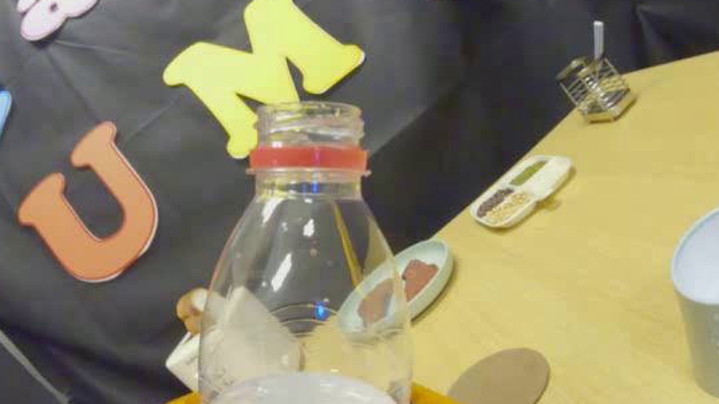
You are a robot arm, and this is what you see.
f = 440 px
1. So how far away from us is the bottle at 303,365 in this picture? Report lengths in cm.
Looks like 9.2 cm.
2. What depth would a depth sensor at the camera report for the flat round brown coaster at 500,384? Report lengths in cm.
31.3 cm.
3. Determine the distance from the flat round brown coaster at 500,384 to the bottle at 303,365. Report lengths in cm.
Estimated: 28.4 cm.
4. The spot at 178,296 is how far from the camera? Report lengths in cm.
Roughly 78.0 cm from the viewpoint.
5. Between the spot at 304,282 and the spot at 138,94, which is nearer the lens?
That's the spot at 304,282.
